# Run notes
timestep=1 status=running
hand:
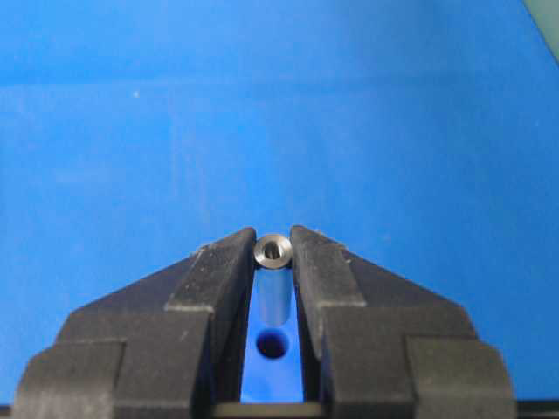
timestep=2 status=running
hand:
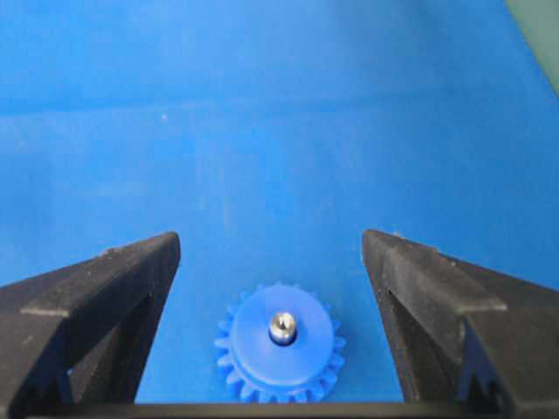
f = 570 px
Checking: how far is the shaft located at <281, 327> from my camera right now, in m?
0.258
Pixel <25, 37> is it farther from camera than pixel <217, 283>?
yes
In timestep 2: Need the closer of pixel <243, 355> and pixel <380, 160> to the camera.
pixel <243, 355>
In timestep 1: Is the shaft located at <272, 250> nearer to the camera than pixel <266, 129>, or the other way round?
shaft located at <272, 250>
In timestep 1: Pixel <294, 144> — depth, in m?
0.330
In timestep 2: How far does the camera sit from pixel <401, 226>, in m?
0.347
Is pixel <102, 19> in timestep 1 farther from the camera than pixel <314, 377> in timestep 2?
yes
